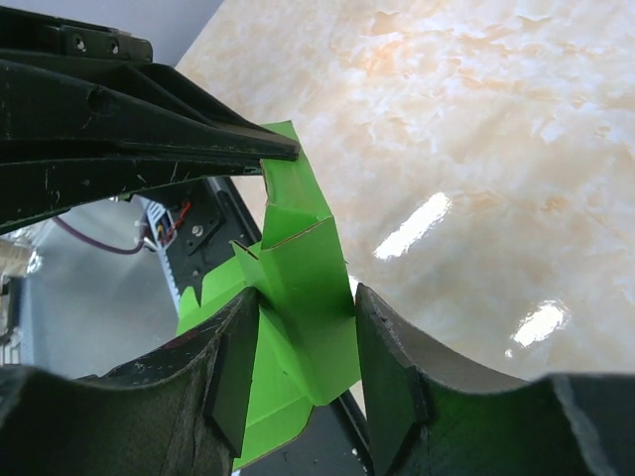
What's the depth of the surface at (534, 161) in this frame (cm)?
28.2 centimeters

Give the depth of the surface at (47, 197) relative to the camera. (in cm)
12.7 centimeters

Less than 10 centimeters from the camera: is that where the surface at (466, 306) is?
no

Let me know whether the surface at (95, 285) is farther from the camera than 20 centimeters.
yes

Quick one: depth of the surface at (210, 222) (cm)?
46.8 centimeters

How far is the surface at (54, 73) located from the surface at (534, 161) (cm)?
29.1 centimeters

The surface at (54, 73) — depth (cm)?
11.6 centimeters

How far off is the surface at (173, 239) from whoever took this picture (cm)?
50.7 centimeters

